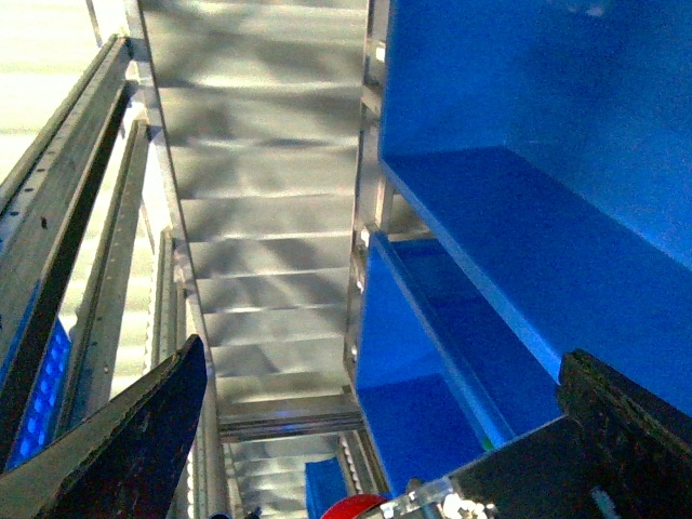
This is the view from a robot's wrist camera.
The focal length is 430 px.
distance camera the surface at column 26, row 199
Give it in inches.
About 13.5 in.

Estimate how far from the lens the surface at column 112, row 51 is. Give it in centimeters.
About 72.4 cm.

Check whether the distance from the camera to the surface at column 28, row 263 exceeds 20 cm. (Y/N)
Y.

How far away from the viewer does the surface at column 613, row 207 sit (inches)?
About 16.1 in.

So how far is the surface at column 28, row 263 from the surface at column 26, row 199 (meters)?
About 0.055 m.

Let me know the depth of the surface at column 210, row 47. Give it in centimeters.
About 90.8 cm.

